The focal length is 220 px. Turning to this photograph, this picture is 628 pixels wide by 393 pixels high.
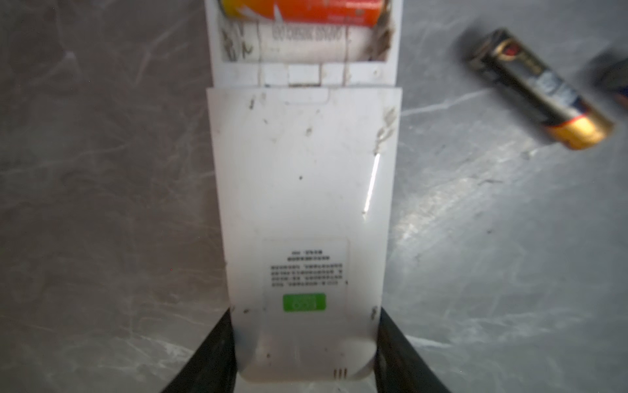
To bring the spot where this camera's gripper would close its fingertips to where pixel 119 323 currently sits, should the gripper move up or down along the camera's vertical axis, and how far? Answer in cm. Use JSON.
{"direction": "down", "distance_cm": 2.5}

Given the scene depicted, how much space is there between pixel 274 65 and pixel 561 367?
16.8 cm

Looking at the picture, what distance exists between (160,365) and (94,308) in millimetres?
53

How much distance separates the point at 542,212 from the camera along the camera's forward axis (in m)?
0.08

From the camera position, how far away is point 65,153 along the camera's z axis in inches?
4.06

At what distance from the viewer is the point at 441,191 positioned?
83 mm

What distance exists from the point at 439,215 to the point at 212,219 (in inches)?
3.82

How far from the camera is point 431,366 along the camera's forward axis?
0.361ft

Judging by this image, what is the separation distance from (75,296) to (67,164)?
8.3cm

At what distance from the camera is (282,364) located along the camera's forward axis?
79mm

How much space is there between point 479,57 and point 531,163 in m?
0.04

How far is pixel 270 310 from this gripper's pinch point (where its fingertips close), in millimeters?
26

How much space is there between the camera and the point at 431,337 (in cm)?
10.5

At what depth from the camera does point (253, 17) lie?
0.06m

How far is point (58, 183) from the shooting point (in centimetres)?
10.9

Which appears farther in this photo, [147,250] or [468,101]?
[147,250]

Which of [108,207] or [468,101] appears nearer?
[468,101]

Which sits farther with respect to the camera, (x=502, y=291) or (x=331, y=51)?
(x=502, y=291)

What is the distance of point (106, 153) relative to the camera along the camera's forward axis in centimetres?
10.0

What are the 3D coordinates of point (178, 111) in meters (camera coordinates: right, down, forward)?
(-0.052, -0.031, 0.089)

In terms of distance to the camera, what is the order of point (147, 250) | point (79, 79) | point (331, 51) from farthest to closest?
point (147, 250), point (79, 79), point (331, 51)

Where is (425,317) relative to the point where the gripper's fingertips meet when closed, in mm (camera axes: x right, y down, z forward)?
(56, 3, 8)

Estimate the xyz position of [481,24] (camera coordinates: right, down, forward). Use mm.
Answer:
(53, -48, 66)

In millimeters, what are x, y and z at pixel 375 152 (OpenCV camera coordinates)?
(21, -11, 65)

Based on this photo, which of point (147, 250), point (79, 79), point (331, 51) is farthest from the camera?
point (147, 250)

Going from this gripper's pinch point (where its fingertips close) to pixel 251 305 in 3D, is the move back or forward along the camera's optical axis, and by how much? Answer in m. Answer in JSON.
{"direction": "back", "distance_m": 0.020}

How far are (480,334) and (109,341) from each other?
0.706 ft
